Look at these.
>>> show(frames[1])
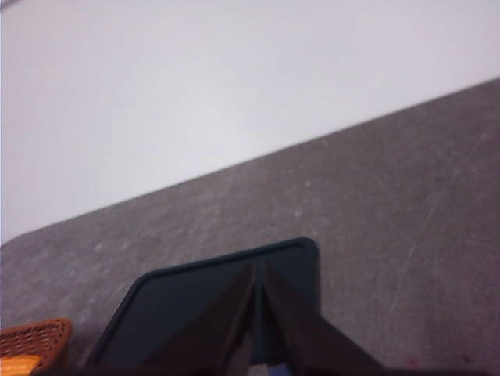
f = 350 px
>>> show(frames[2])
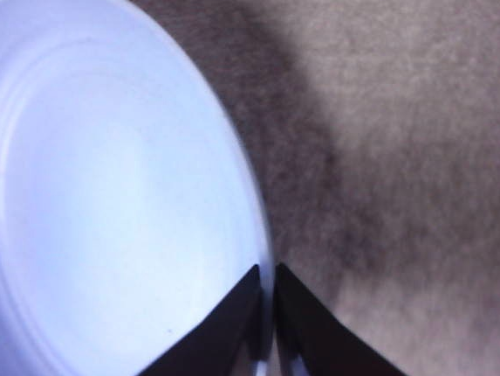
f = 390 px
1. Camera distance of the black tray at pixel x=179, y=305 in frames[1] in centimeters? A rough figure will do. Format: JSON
{"answer_cm": 42}
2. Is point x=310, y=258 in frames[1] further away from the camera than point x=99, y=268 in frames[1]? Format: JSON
{"answer": false}
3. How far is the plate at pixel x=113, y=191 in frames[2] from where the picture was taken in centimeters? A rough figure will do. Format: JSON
{"answer_cm": 16}
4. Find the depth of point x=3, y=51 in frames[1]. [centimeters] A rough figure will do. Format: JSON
{"answer_cm": 76}
